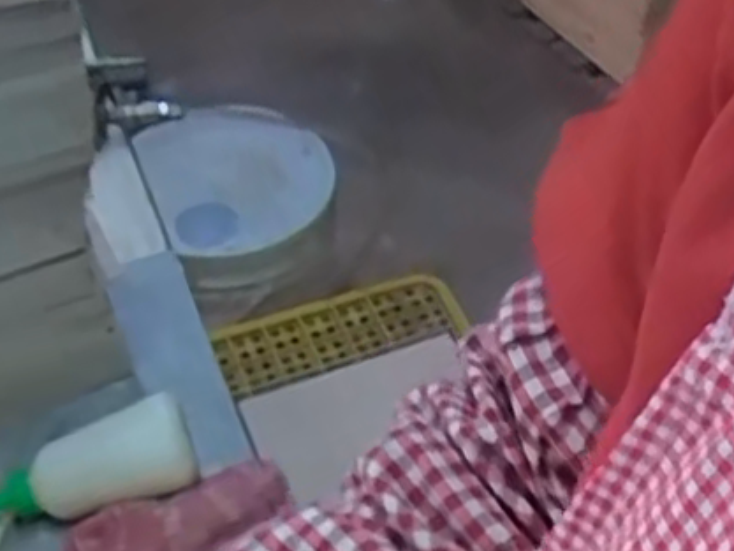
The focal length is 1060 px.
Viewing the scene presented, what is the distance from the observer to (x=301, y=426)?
2.837 ft

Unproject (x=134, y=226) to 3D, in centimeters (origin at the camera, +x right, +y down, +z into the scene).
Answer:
(-22.0, -4.7, 102.2)

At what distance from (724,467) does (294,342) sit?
1.230 meters

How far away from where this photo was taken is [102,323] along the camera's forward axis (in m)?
0.775

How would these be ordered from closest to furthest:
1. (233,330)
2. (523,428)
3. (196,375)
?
(523,428), (196,375), (233,330)

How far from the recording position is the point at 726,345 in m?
0.179

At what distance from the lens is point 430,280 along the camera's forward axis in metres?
1.419

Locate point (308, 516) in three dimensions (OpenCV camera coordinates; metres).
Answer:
(-0.017, 0.070, 0.314)

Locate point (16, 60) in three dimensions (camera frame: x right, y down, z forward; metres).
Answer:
(-0.191, -0.118, 0.588)

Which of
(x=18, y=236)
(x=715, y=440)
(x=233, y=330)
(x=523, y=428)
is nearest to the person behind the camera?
(x=715, y=440)

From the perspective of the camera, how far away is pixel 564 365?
30.3cm

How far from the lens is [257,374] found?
1.371 metres

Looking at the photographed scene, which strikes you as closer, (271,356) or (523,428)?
(523,428)

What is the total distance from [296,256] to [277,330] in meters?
0.112

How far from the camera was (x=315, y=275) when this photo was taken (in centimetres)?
149.8

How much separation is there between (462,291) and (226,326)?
602mm

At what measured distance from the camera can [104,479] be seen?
72.1 cm

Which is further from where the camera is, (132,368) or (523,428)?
(132,368)

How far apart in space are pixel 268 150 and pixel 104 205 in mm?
517

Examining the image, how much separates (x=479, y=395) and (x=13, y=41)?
372mm

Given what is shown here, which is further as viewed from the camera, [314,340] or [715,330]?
[314,340]

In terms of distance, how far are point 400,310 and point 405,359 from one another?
0.517m

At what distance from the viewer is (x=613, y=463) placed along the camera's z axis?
0.200 meters
